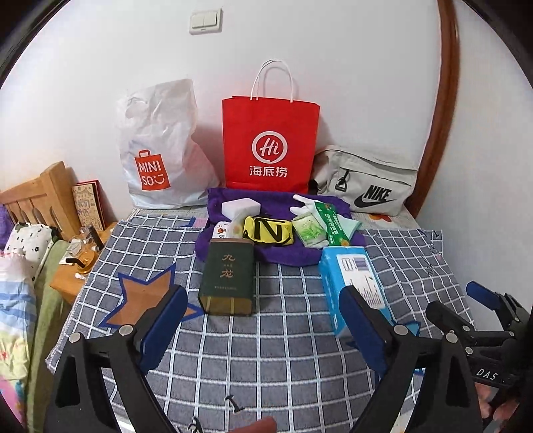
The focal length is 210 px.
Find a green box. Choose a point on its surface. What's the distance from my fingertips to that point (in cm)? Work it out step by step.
Where the fingertips would meet: at (262, 284), depth ≈ 13.1 cm
Green box: at (228, 278), depth ≈ 29.5 cm
Forward = object depth − fingertip depth = 29.5 − 13.1 = 16.4 cm
Right of the fingertips ≈ -5.1 cm
Down from the fingertips ≈ 3.4 cm
Distance = √(forward² + right² + down²) = √(16.4² + (-5.1)² + 3.4²) = 17.5 cm
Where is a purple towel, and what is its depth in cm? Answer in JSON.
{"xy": [286, 256], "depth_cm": 38.1}
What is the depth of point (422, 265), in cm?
40.9
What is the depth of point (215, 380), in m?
0.23
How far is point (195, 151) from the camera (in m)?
0.44
